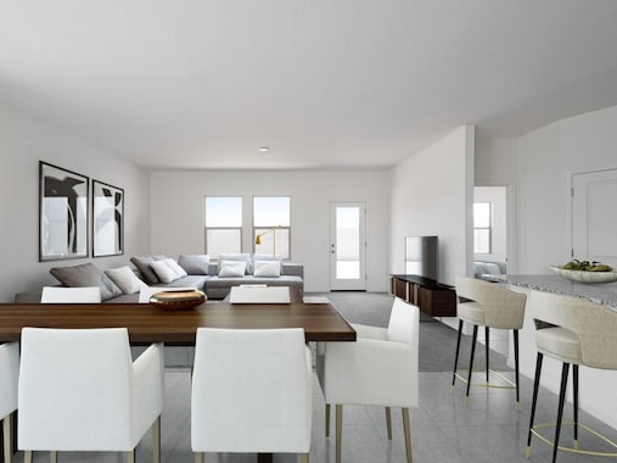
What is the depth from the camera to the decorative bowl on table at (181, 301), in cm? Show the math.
Edge pixels: (149, 301), (207, 299)
Real span parallel to the image plane ~ 34.6 cm
Apparent span = sqrt((207 - 149)**2 + (301 - 299)**2) = 58 px
Focal length ~ 430 px
Distance from the camera = focal length * real span / apparent span = 430 * 34.6 / 58 = 256.5 cm
